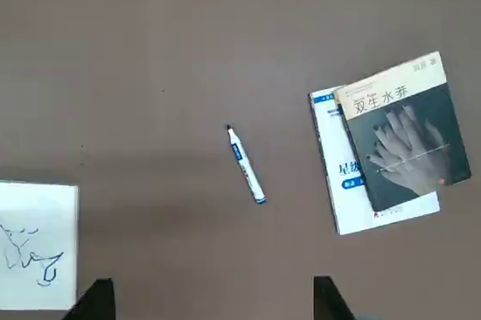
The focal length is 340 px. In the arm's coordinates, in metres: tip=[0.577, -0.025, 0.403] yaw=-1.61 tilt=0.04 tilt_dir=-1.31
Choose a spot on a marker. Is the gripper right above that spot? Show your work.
Marker: pixel (240, 155)
Where the gripper would land: (221, 169)
Error right in the image ≈ 0.030 m
Error up in the image ≈ 0.023 m
Image right, in the arm's axes = (cos(yaw), sin(yaw)) = (cos(-1.61), sin(-1.61)) = (-0.039, -0.999)
Image up, in the arm's axes = (-sin(yaw), cos(yaw)) = (0.999, -0.039)
Move = error right × image right + error up × image up = 0.030 × (-0.039, -0.999) + 0.023 × (0.999, -0.039) = (0.022, -0.031) m
Goal = tip + move = (0.577, -0.025) + (0.022, -0.031) = (0.599, -0.056) m
Distance to move = √(0.022² + (-0.031)²) = 0.038 m
Lined up (within 0.02 m)? 0.038 ≥ 0.02, so no
